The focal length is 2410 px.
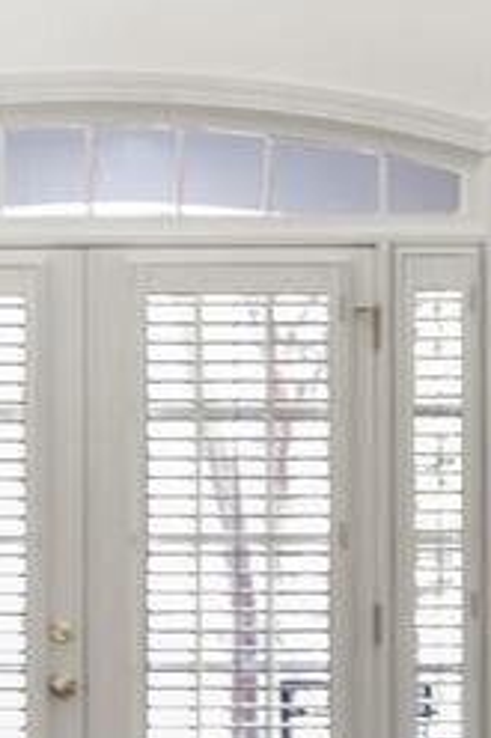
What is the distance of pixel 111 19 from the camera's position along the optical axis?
6999 millimetres

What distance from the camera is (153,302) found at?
696 centimetres

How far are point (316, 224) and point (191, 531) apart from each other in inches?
37.4

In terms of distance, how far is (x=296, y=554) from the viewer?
6.89 metres

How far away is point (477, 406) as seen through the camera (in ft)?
22.6

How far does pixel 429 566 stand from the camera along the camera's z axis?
6.84 meters

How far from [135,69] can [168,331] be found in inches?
29.4

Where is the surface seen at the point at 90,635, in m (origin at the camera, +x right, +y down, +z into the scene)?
(-0.45, 0.76, 6.90)

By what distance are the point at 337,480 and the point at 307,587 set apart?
1.05 ft

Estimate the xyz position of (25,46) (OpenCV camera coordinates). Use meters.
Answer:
(-0.63, -0.92, 7.00)

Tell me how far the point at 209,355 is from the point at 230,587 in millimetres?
669

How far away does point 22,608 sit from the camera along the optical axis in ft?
22.6

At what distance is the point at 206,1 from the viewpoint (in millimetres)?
6991

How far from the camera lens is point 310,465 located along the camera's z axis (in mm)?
6910

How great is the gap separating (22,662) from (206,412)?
2.93ft

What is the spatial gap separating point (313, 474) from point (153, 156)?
1033 millimetres

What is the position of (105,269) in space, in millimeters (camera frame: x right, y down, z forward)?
(-402, -285, 6986)

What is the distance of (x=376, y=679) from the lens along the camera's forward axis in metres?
6.84
